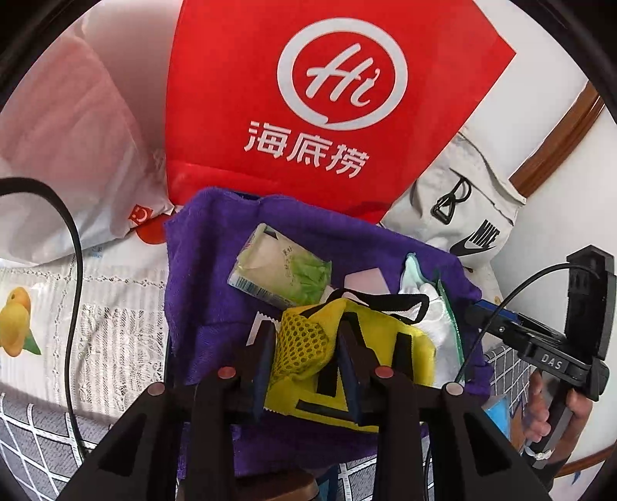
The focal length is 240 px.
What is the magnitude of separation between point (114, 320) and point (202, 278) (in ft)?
0.267

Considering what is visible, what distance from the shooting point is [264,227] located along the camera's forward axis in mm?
187

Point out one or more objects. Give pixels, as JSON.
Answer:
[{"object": "white wall", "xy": [540, 85]}]

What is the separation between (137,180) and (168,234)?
5.7 centimetres

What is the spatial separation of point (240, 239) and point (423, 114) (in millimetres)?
185

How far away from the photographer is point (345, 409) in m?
0.103

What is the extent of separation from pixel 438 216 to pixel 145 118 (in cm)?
32.2

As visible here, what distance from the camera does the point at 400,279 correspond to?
257 millimetres

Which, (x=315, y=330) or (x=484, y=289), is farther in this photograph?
(x=484, y=289)

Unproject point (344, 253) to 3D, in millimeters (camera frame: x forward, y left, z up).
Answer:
(241, -41, 14)

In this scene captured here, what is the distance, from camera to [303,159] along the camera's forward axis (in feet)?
0.562

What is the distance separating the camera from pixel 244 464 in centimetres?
9.5

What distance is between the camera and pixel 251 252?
169mm

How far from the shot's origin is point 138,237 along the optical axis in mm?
170

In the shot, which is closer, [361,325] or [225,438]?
[225,438]

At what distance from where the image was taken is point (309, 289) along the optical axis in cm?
18.1

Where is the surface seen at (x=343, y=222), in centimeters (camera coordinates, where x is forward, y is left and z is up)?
(22.5, -3.8, 4.4)

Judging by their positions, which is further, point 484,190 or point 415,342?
point 484,190
